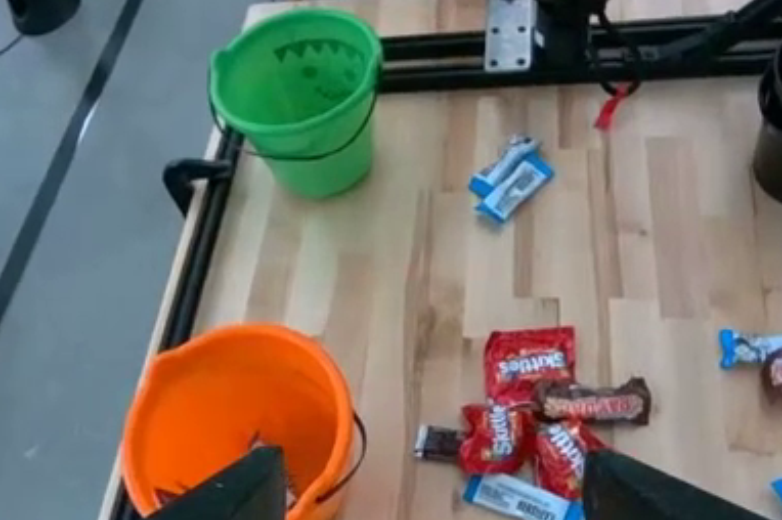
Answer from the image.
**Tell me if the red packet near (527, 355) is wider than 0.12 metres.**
No.

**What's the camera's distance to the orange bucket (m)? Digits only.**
0.547

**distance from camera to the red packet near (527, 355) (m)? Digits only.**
0.590

